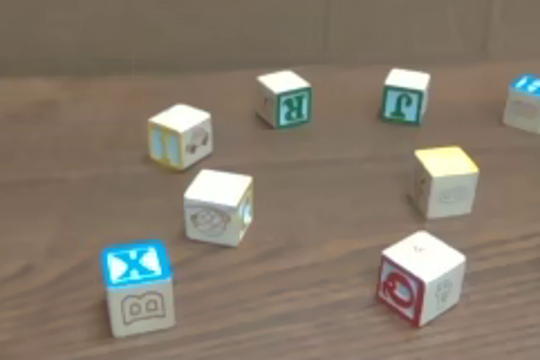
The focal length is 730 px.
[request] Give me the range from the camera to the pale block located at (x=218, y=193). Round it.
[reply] 39 cm
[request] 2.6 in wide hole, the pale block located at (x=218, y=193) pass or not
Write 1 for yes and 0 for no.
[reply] 1
